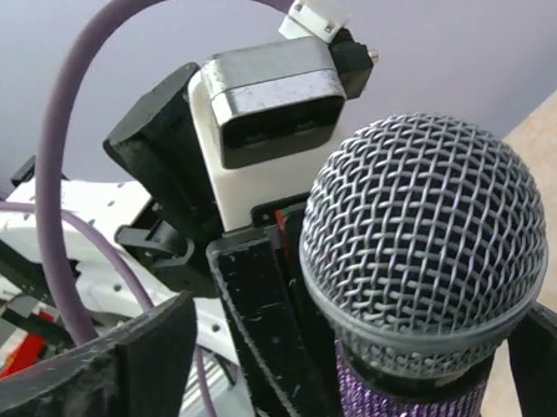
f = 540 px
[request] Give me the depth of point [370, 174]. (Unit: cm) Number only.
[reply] 10.0
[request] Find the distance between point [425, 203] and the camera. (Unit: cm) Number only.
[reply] 9.5
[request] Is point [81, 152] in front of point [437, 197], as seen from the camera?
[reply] No
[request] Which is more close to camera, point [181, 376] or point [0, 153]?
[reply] point [181, 376]
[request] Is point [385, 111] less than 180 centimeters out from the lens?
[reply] Yes
